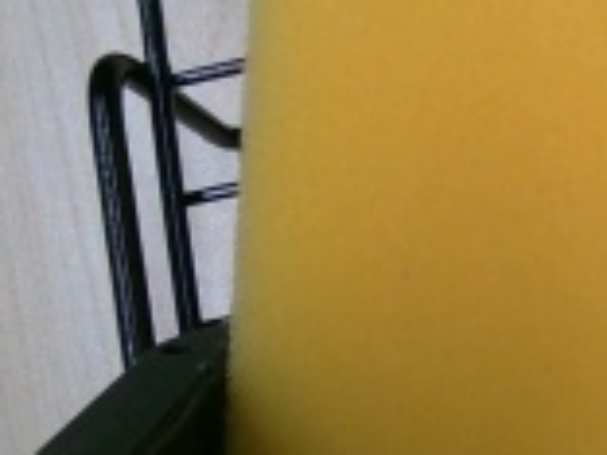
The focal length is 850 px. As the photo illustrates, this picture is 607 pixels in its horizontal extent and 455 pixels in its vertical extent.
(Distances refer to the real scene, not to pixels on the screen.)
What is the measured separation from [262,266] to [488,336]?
0.071ft

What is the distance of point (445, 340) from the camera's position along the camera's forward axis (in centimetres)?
7.6

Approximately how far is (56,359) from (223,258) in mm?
37

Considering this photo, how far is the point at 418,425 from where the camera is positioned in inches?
3.01

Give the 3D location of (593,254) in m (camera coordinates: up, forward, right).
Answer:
(-0.002, 0.074, 0.026)

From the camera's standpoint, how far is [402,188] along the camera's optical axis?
7.7 cm

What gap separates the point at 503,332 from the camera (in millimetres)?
76

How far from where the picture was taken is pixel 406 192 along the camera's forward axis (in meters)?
0.077

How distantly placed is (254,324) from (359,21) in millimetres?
29

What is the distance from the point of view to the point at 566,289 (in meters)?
0.074

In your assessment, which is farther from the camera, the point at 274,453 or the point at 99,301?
the point at 99,301

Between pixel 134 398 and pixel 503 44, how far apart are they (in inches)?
1.80

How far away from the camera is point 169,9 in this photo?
0.551 ft

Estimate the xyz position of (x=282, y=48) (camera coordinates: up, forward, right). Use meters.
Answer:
(0.016, 0.081, -0.001)

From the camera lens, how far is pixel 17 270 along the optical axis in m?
0.170

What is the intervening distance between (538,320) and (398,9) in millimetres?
31

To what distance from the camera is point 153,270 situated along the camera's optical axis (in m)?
0.162

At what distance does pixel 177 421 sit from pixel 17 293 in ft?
0.332

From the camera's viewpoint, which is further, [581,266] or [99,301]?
[99,301]

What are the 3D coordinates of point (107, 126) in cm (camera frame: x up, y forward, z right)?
(1.3, 11.7, -2.4)
